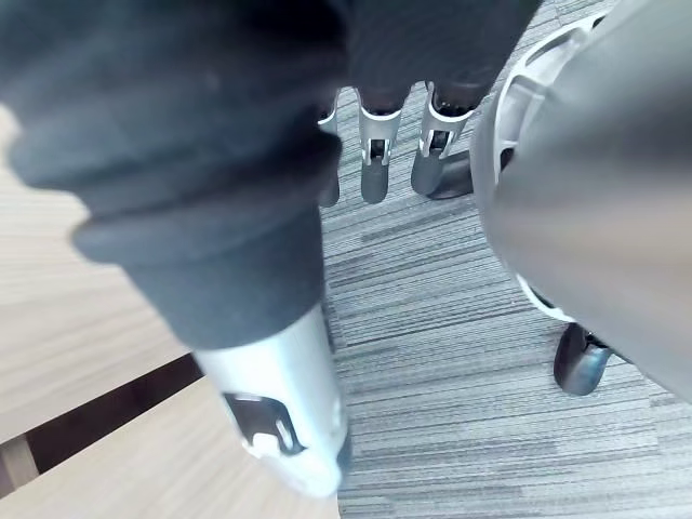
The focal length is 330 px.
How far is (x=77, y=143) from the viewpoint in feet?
0.125

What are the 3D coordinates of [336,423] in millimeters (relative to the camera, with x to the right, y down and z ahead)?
(0, 33, 71)

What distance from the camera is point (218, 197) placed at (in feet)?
0.137

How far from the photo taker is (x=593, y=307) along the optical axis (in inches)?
5.18

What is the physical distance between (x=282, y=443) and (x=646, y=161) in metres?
0.131

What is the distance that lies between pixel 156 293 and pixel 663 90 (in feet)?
0.493

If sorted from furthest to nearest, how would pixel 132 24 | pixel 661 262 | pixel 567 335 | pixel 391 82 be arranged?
pixel 567 335 → pixel 661 262 → pixel 391 82 → pixel 132 24

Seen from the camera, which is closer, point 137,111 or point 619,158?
point 137,111

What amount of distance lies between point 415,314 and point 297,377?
1.865ft

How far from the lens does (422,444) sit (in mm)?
633

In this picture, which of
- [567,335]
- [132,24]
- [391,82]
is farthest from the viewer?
[567,335]

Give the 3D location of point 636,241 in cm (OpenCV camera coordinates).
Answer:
(9.4, -1.0, 10.3)

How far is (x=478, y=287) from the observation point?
0.568 m

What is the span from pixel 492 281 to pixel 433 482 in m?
0.409

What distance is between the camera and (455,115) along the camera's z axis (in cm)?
12.6

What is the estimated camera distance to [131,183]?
0.133 ft

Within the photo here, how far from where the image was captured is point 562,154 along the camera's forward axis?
14.5 cm

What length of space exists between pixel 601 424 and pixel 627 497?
0.457 ft

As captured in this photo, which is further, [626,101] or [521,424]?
[521,424]

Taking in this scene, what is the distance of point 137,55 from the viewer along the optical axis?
33 millimetres

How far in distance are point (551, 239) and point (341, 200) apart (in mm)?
495

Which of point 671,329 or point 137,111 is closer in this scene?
point 137,111

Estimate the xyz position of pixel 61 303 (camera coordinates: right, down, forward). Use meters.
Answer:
(-0.248, 0.028, 0.293)
